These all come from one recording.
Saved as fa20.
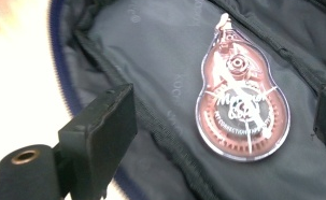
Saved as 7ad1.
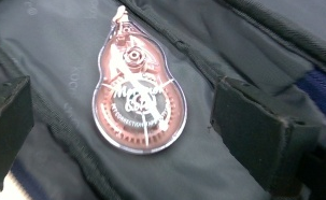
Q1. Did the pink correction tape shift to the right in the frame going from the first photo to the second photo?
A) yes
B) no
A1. B)

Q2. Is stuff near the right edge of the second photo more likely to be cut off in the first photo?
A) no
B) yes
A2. B)

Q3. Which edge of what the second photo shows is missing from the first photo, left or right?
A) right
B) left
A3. A)

